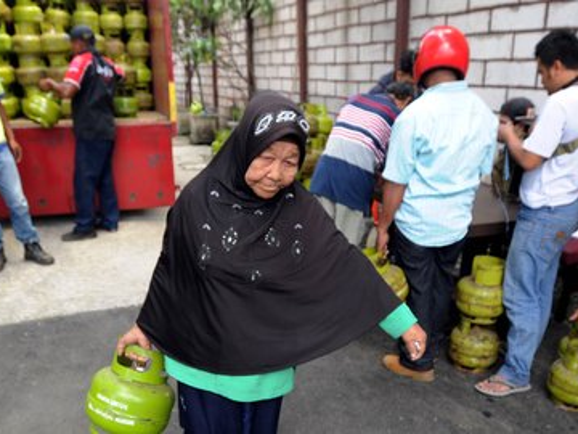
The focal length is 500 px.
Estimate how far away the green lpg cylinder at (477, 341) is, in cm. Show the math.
Edge pixels: (470, 318), (470, 371)
Actual size ≈ 31.4 cm
Size in the image = 371 − 318 = 53 px
Distance = focal length × actual size / size in the image = 500 × 31.4 / 53 = 296.2 cm
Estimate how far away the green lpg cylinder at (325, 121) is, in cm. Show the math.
Edge pixels: (325, 105), (321, 134)
Actual size ≈ 30.7 cm
Size in the image = √((325 − 321)² + (134 − 105)²) = 29 px
Distance = focal length × actual size / size in the image = 500 × 30.7 / 29 = 529.3 cm
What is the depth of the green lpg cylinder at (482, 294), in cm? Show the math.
Edge pixels: (480, 255), (480, 324)
Actual size ≈ 39.6 cm
Size in the image = 324 − 255 = 69 px
Distance = focal length × actual size / size in the image = 500 × 39.6 / 69 = 287.0 cm
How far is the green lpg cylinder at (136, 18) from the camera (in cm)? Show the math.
Edge pixels: (123, 19), (147, 19)
Actual size ≈ 28.0 cm
Size in the image = 147 − 123 = 24 px
Distance = focal length × actual size / size in the image = 500 × 28.0 / 24 = 583.3 cm
